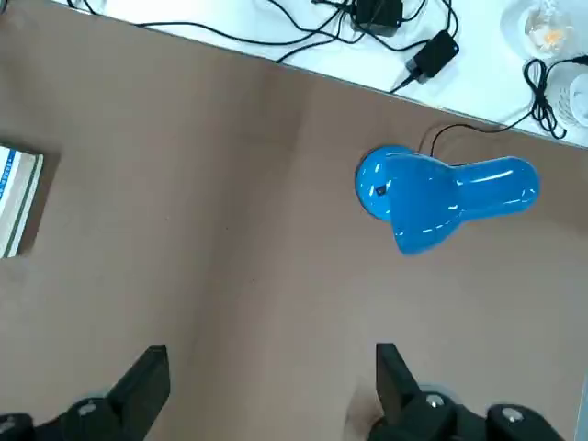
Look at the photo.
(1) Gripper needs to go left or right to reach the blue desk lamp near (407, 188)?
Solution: right
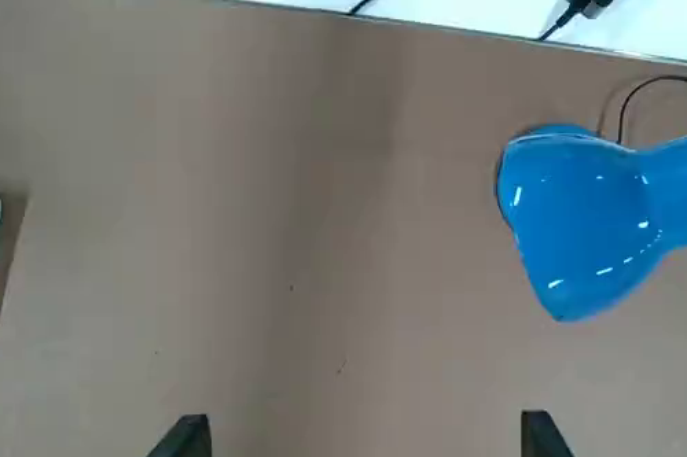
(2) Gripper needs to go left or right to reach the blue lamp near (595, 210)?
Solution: right
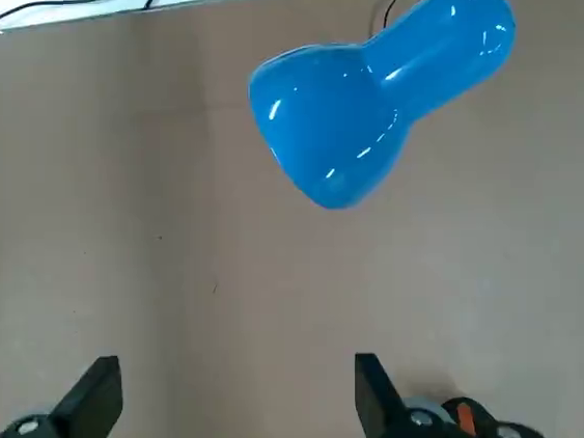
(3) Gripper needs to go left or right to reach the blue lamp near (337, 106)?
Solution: right
